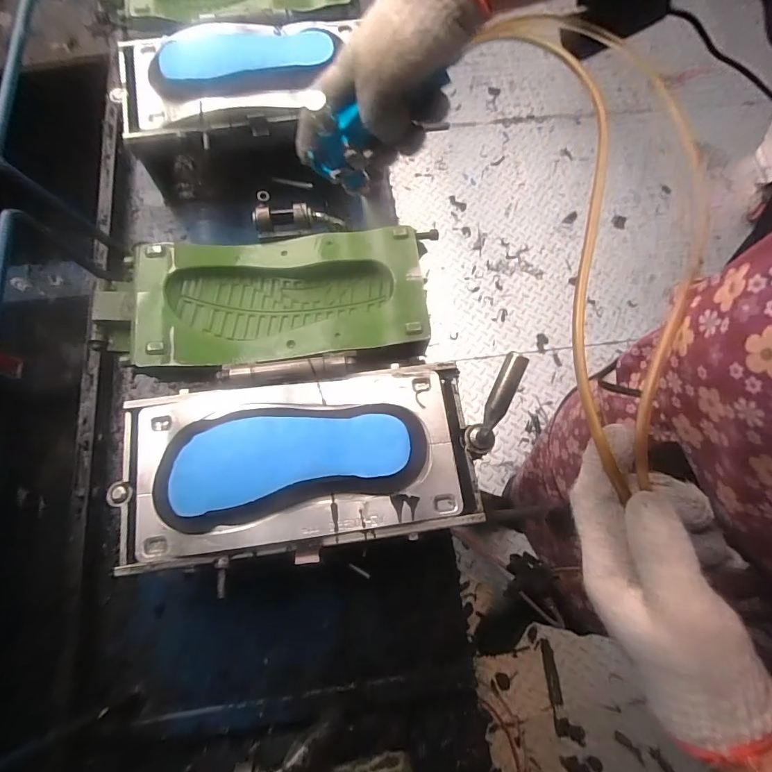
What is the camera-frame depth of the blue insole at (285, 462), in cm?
45.9
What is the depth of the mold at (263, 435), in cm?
50.6
